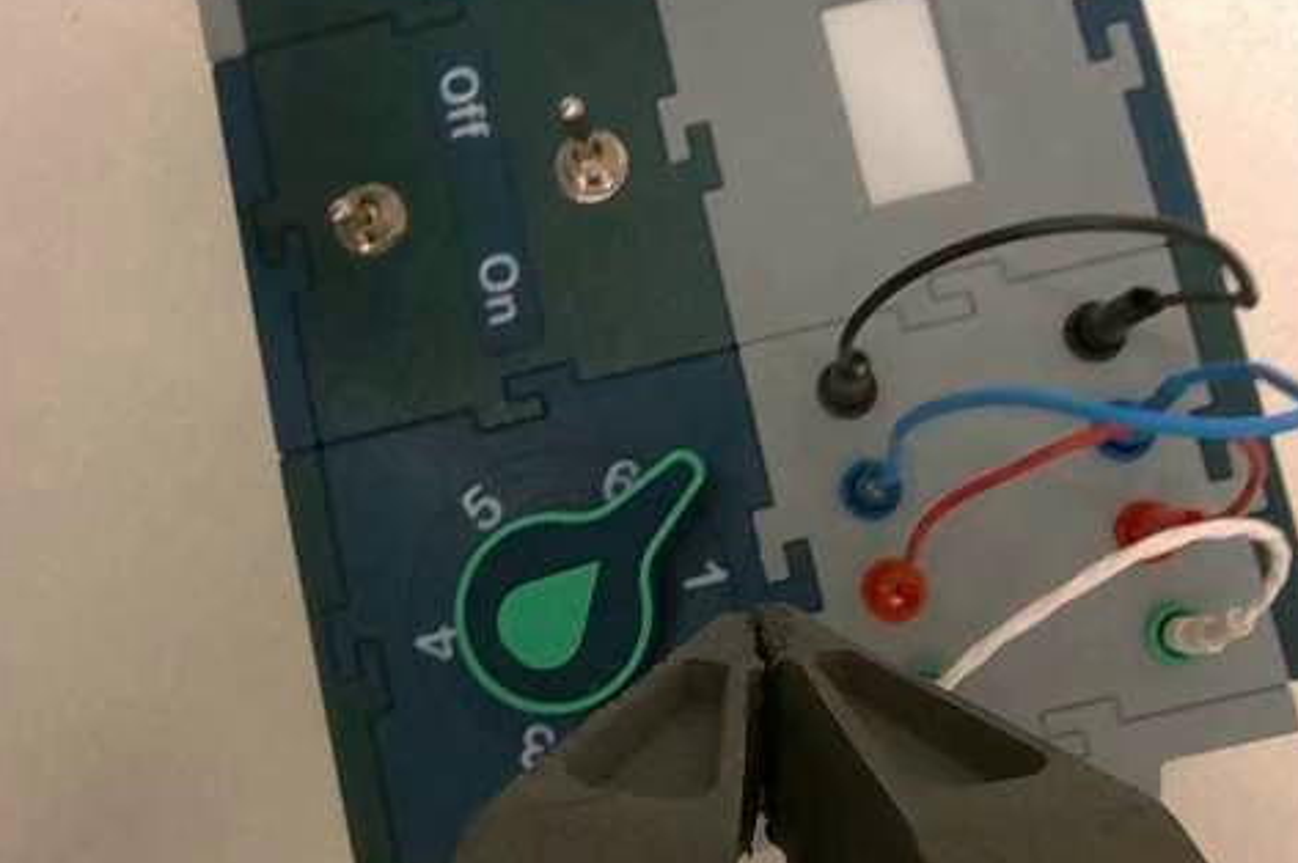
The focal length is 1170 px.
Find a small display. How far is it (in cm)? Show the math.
Position in the image: (897, 94)
Endpoints: (842, 110), (949, 83)
Span in the image = √((949 - 842)² + (110 - 83)²) = 110 px
Real span ≈ 2.5 cm
Depth = focal length · real span / span in the image = 1170 · 2.5 / 110 = 26.6 cm
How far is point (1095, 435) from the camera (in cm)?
25.5
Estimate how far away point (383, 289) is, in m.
0.27
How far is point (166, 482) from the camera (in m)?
0.36
